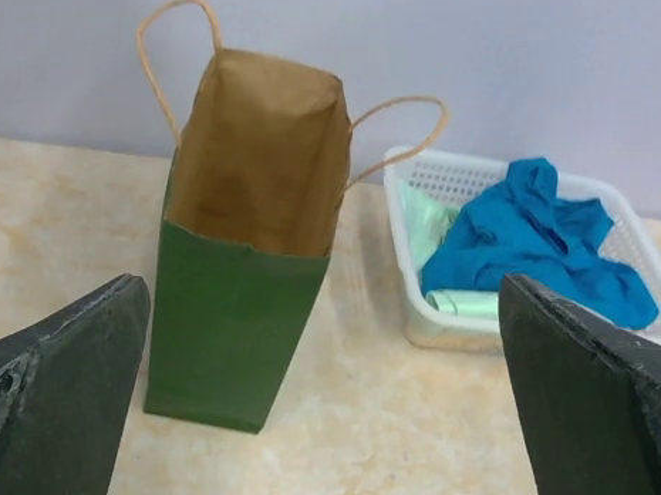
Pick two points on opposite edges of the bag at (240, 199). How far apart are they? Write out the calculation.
Actual size: about 33.9 cm
Endpoints: (152, 412), (297, 64)
Apparent size = sqrt((297 - 152)^2 + (412 - 64)^2) = 377 px
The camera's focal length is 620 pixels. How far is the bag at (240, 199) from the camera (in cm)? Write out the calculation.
Depth = focal length * actual size / apparent size = 620 * 33.9 / 377 = 55.8 cm
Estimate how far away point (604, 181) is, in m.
0.931
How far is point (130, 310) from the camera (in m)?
0.137
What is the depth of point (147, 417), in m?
0.567
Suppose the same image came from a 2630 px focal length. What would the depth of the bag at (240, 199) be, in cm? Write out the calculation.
Depth = focal length * actual size / apparent size = 2630 * 33.9 / 377 = 236.5 cm
